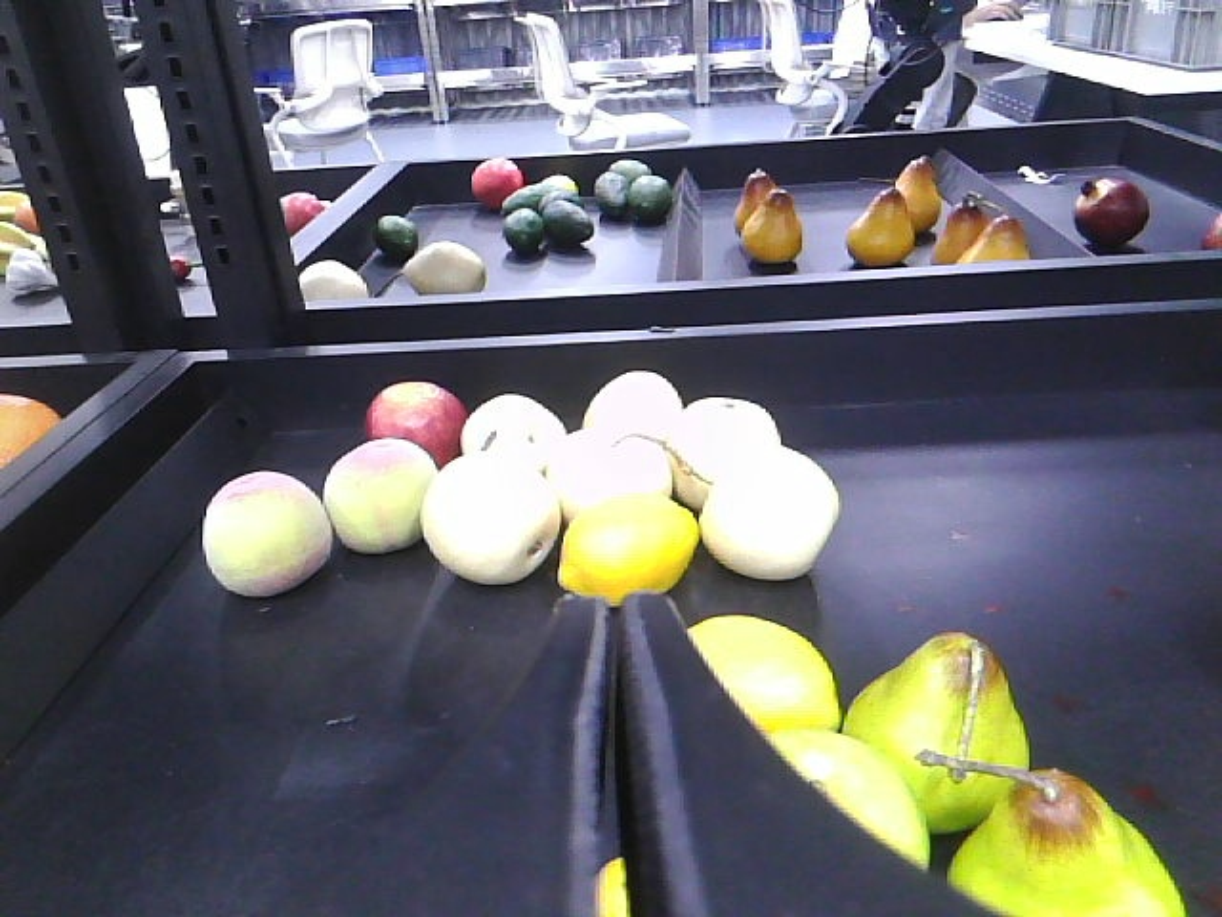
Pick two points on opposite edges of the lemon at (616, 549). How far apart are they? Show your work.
Physical size: about 8.0 cm
Endpoints: (562, 549), (695, 549)
Apparent size = 695 - 562 = 133 px
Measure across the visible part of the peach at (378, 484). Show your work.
Physical size: about 8.0 cm
Endpoints: (362, 553), (390, 438)
Apparent size = sqrt((390 - 362)^2 + (553 - 438)^2) = 118 px
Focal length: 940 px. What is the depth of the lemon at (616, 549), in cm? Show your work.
Depth = focal length * physical size / apparent size = 940 * 8.0 / 133 = 56.5 cm
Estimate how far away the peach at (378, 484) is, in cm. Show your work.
Depth = focal length * physical size / apparent size = 940 * 8.0 / 118 = 63.7 cm
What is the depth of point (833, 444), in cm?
74.3
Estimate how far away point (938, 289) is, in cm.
87.2
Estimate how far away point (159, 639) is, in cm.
57.9
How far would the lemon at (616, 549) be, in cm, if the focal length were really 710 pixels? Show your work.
Depth = focal length * physical size / apparent size = 710 * 8.0 / 133 = 42.7 cm
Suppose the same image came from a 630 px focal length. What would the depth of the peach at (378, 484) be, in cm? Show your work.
Depth = focal length * physical size / apparent size = 630 * 8.0 / 118 = 42.7 cm
